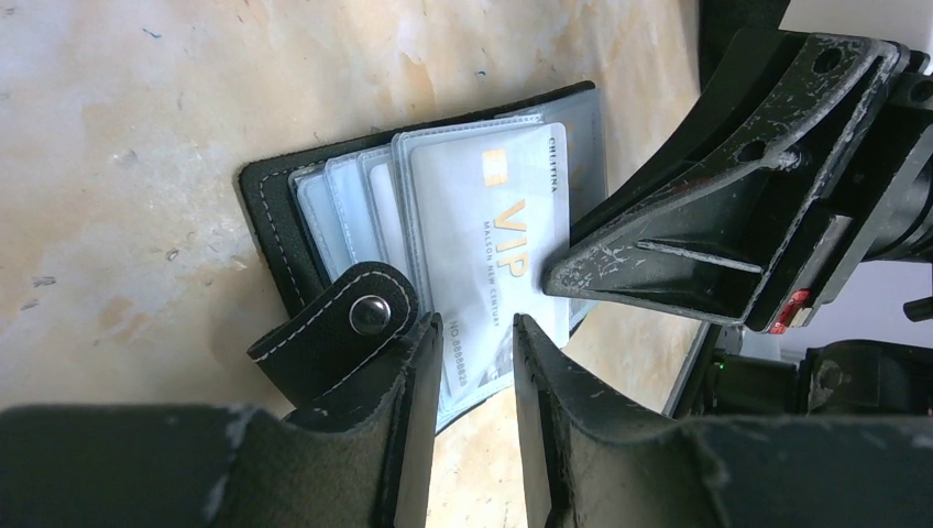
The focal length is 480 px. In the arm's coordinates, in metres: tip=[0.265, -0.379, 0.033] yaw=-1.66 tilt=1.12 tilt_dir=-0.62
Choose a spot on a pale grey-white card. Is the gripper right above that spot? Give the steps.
Pale grey-white card: at (506, 220)
Where the gripper would land: (455, 323)
Gap right in the image ≈ 0.011 m
Gap up in the image ≈ 0.034 m
Image right, in the arm's axes = (cos(yaw), sin(yaw)) = (cos(-1.66), sin(-1.66)) = (-0.089, -0.996)
Image up, in the arm's axes = (-sin(yaw), cos(yaw)) = (0.996, -0.089)
Move = gap right * image right + gap up * image up = 0.011 * (-0.089, -0.996) + 0.034 * (0.996, -0.089) = (0.033, -0.014) m
Target = tip + move = (0.265, -0.379) + (0.033, -0.014) = (0.298, -0.393) m
Distance to move = sqrt(0.033^2 + (-0.014)^2) = 0.036 m
Lined up (within 0.02 m)? 0.036 >= 0.02, so no
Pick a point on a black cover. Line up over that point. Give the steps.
Black cover: at (270, 198)
Where the gripper would land: (455, 323)
Gap right in the image ≈ -0.059 m
Gap up in the image ≈ 0.035 m
Image right, in the arm's axes = (cos(yaw), sin(yaw)) = (cos(-1.66), sin(-1.66)) = (-0.089, -0.996)
Image up, in the arm's axes = (-sin(yaw), cos(yaw)) = (0.996, -0.089)
Move = gap right * image right + gap up * image up = -0.059 * (-0.089, -0.996) + 0.035 * (0.996, -0.089) = (0.040, 0.056) m
Target = tip + move = (0.265, -0.379) + (0.040, 0.056) = (0.305, -0.323) m
Distance to move = sqrt(0.040^2 + 0.056^2) = 0.069 m
Lined up to begin with (within 0.02 m)? 0.069 >= 0.02, so no
